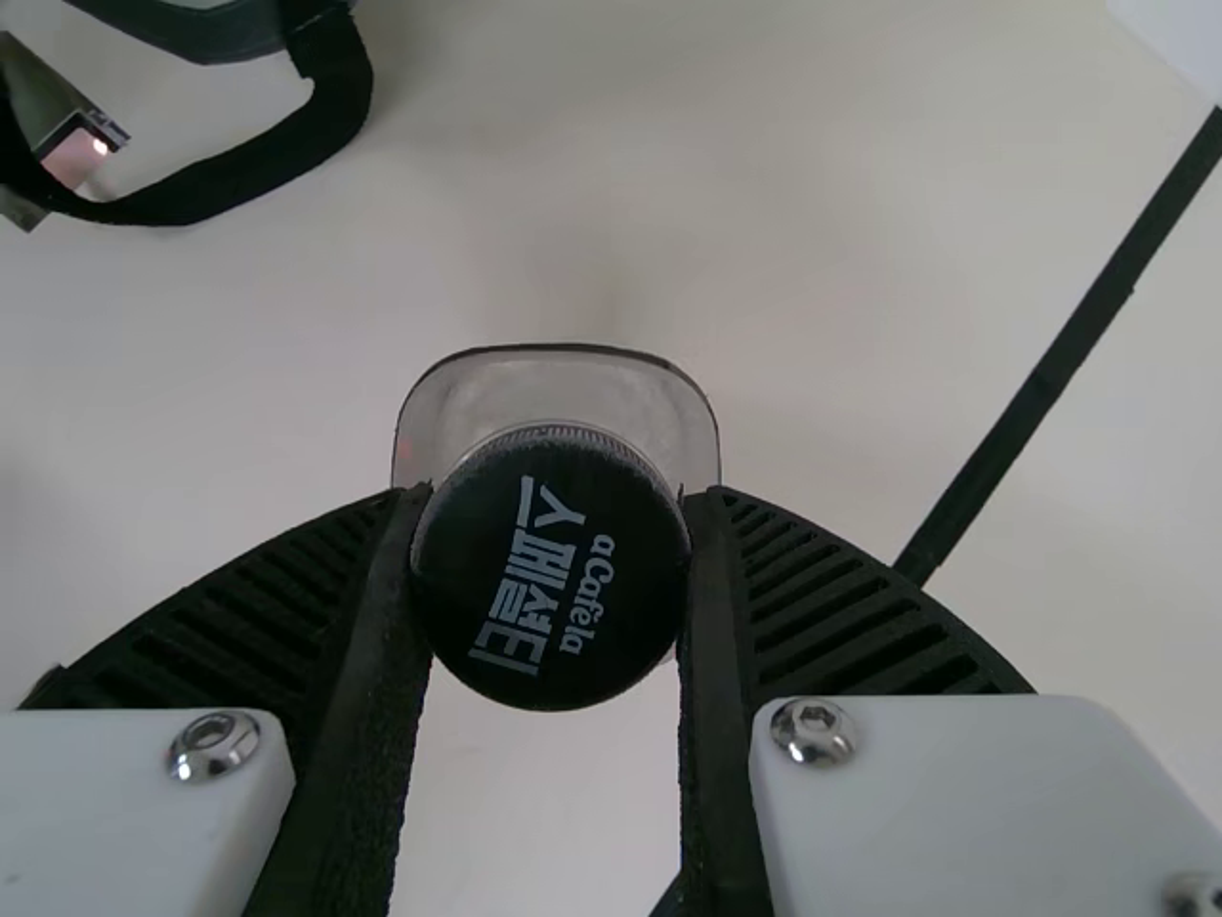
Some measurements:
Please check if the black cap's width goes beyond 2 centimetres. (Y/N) Y
